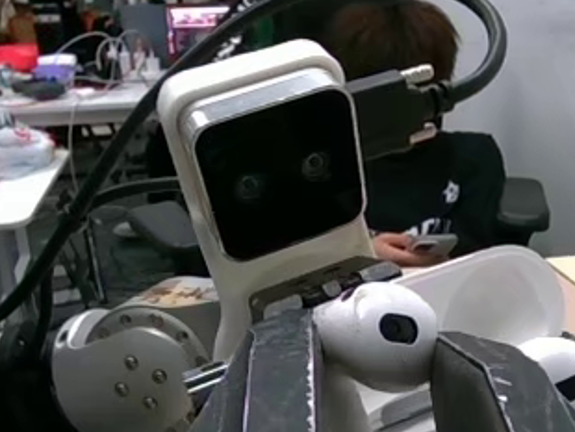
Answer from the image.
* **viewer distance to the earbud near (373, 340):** 94 millimetres.
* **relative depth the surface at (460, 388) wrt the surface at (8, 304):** -193 millimetres.
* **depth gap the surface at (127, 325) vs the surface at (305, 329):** 183 millimetres.
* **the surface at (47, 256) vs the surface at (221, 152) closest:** The surface at (221, 152).
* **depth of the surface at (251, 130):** 178 millimetres.
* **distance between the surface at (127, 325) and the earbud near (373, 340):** 194 millimetres.
